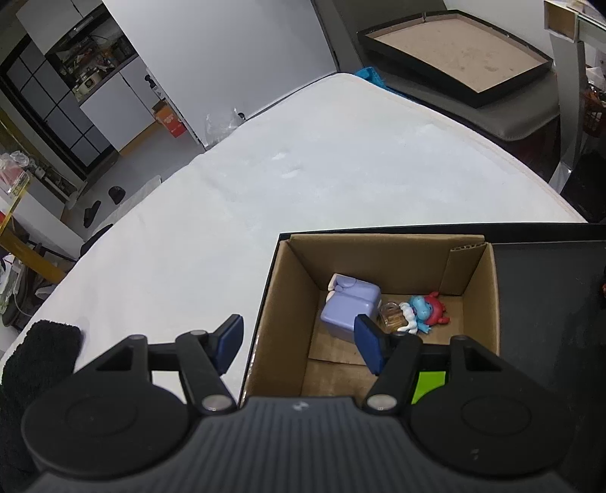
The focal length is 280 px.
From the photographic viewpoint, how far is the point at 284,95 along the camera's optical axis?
140.4cm

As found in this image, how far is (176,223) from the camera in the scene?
46.3cm

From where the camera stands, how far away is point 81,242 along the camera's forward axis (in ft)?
4.933

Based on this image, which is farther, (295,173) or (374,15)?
(374,15)

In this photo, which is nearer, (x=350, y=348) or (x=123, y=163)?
(x=350, y=348)

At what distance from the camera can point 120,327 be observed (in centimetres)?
38.5

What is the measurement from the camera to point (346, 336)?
22.6 centimetres

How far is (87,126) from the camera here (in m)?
2.164

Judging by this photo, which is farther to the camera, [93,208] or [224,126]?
[93,208]

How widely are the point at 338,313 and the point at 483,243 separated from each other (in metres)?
0.120

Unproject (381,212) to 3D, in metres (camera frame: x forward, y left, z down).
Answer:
(0.320, -0.097, -0.047)

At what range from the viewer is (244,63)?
1.181 m

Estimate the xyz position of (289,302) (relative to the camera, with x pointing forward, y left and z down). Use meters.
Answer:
(0.215, 0.007, 0.039)

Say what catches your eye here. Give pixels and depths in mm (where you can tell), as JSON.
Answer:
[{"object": "small clear bottle", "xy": [392, 317]}, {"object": "box", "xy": [477, 296], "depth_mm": 171}, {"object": "framed board", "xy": [455, 53], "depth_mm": 440}, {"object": "lilac case", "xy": [350, 307], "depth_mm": 214}, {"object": "white mattress", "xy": [303, 171], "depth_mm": 409}]

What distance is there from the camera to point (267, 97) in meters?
1.372

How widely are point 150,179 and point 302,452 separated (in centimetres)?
195.2

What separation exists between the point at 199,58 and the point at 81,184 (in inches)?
93.32

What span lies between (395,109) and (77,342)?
2.391 ft
